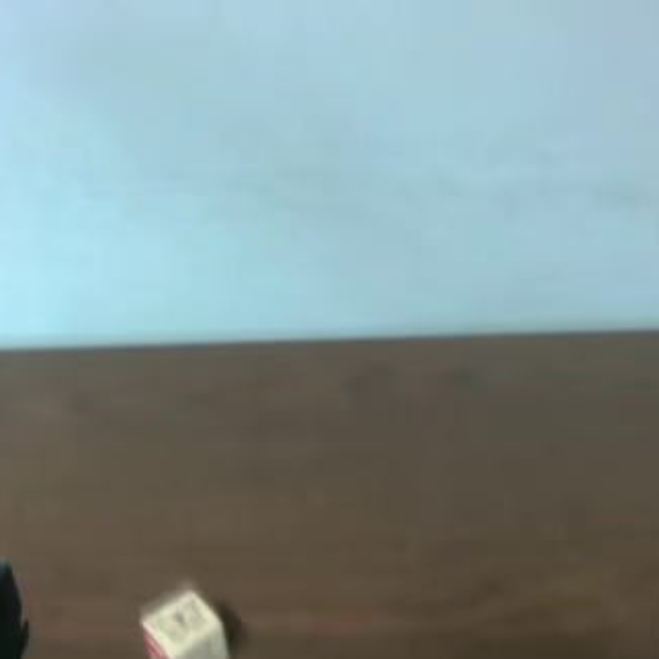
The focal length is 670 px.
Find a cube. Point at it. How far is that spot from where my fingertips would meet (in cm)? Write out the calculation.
Where the fingertips would meet: pixel (332, 609), depth: about 9.5 cm
Cube: pixel (183, 627), depth: about 32.4 cm
Forward = object depth - fingertip depth = 32.4 - 9.5 = 22.9 cm
Right of the fingertips: about -7.4 cm
Down from the fingertips: about 9.3 cm
Distance = sqrt(forward^2 + right^2 + down^2) = sqrt(22.9^2 + (-7.4)^2 + 9.3^2) = 25.8 cm
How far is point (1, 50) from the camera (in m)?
0.560
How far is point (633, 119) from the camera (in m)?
0.590
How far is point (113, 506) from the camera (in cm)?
44.8
